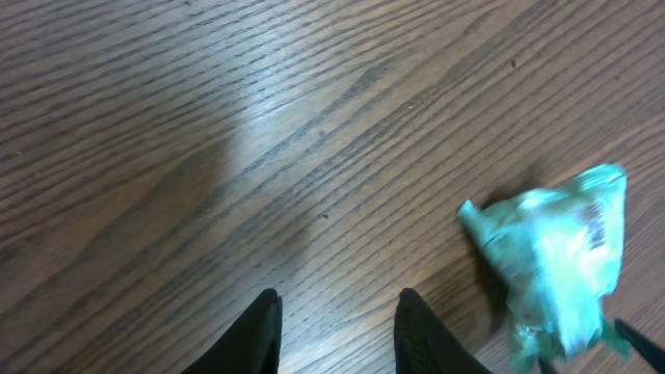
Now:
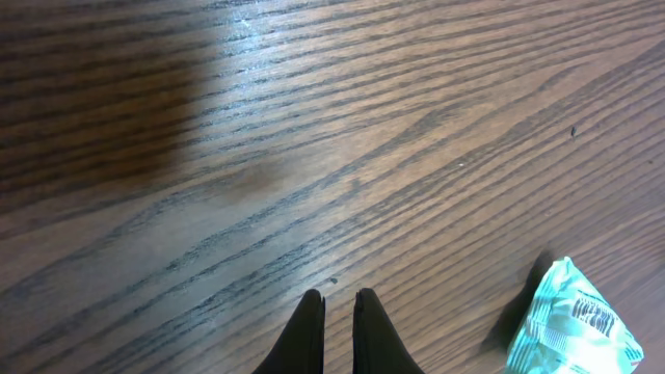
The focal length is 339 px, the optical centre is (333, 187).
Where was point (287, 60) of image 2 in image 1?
[246, 53]
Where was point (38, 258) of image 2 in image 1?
[112, 211]
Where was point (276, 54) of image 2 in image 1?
[238, 50]
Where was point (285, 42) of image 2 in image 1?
[241, 41]
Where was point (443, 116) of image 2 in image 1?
[381, 71]
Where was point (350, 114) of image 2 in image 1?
[303, 82]
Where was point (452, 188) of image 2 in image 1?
[409, 128]
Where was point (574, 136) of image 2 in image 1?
[516, 67]
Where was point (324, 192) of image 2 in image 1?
[298, 144]
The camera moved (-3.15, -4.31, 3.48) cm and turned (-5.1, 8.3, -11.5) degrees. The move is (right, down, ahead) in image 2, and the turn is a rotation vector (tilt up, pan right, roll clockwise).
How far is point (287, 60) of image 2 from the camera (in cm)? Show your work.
Match in image 1: (246, 53)
Lens distortion: small
Without the rotation = (246, 53) rotated by (5.1, -8.3, 11.5) degrees = (221, -12)
Disparity in y = -12 - 60 = -72 px
Pixels from centre = -12 - 187 = -199 px
Depth = (focal length × move down - pixels from centre × move ahead) / disparity = (339 × (-4.31) - (-199) × 3.48) / (-72) = (-1461.09 - (-692.52)) / (-72) = -768.57 / (-72) = 10.7 cm
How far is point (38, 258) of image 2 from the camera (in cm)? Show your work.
Match in image 1: (112, 211)
Lens distortion: small
Without the rotation = (112, 211) rotated by (5.1, -8.3, 11.5) degrees = (36, 127)
Disparity in y = 127 - 258 = -131 px
Pixels from centre = 127 - 187 = -60 px
Depth = (focal length × move down - pixels from centre × move ahead) / disparity = (339 × (-4.31) - (-60) × 3.48) / (-131) = (-1461.09 - (-208.8)) / (-131) = -1252.29 / (-131) = 9.6 cm
